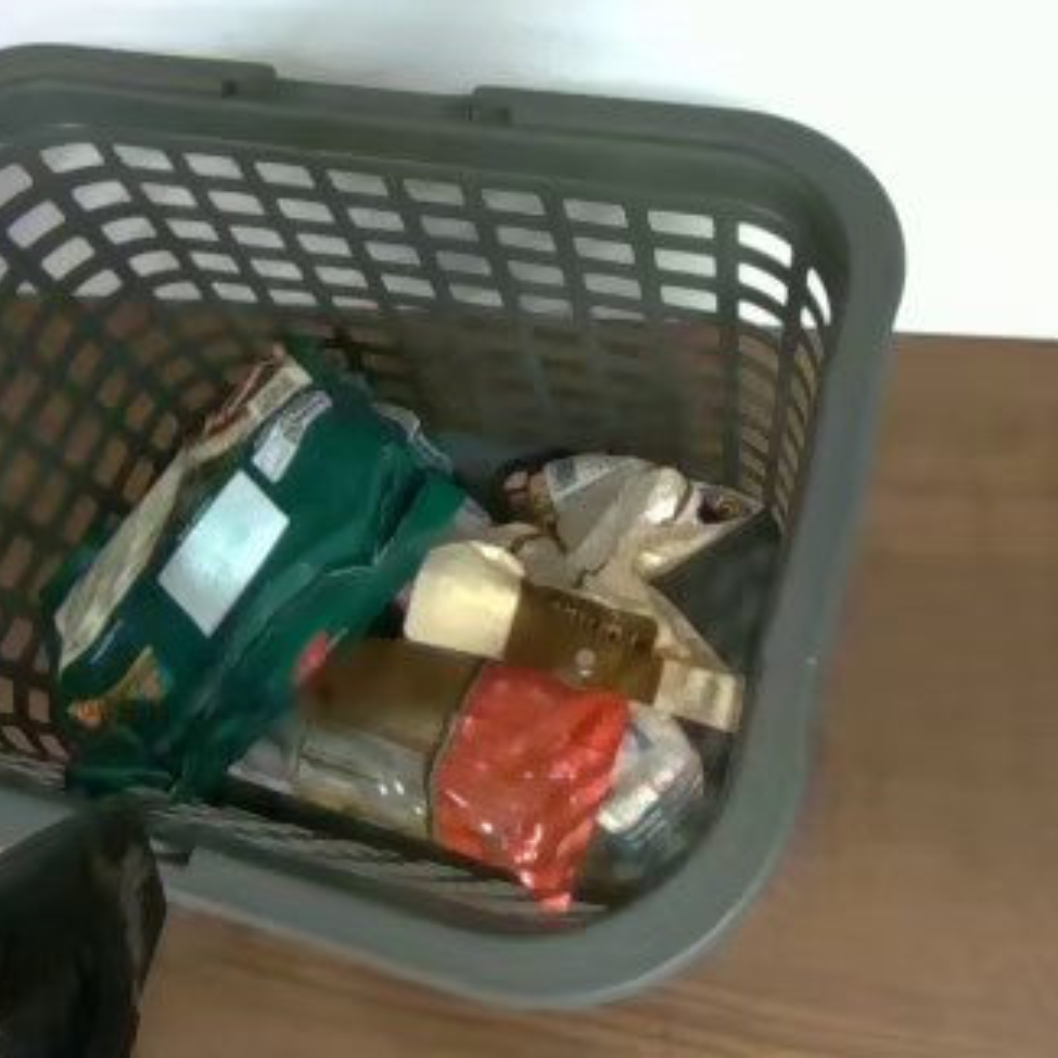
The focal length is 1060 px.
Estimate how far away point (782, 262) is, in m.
0.421
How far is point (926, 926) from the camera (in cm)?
51.4
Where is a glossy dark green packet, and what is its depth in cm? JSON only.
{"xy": [304, 506], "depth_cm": 44.4}
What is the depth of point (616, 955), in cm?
26.3
